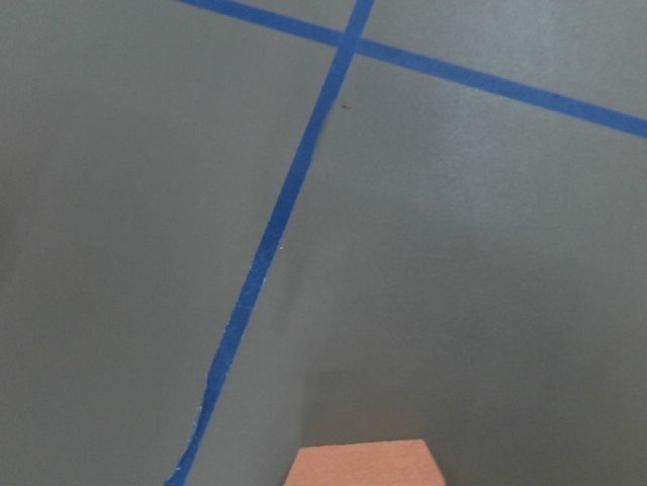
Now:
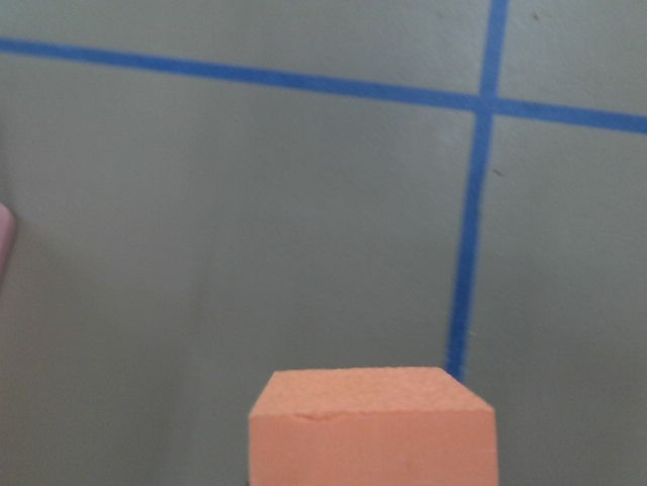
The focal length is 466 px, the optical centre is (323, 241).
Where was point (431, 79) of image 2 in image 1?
[305, 10]
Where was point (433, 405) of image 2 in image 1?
moved
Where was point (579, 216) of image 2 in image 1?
[411, 162]
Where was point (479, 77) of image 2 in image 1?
[350, 15]
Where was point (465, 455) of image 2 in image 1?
out of view
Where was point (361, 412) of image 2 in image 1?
out of view
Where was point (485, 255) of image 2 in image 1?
[314, 184]
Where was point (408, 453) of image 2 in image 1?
out of view
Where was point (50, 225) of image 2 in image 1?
out of view
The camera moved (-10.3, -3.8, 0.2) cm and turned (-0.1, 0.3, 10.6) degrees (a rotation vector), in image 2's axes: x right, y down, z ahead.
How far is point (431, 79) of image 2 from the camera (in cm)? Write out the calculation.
Same point in image 1: (305, 10)
Lens distortion: small
Without the rotation = (305, 10) rotated by (0.1, -0.3, -10.6) degrees = (260, 16)
Shift in x = 260 − 431 = -171 px
Pixels from centre = 260 − 323 = -63 px
Depth = (focal length × move right − pixels from centre × move ahead) / shift = (466 × (-10.3) − (-63) × 0.2) / (-171) = (-4799.8 − (-12.6)) / (-171) = -4787.2 / (-171) = 28.0 cm
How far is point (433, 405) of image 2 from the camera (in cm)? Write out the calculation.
Same point in image 1: it moved, so can't triangulate
Depth by eye ≈ 10.9 cm
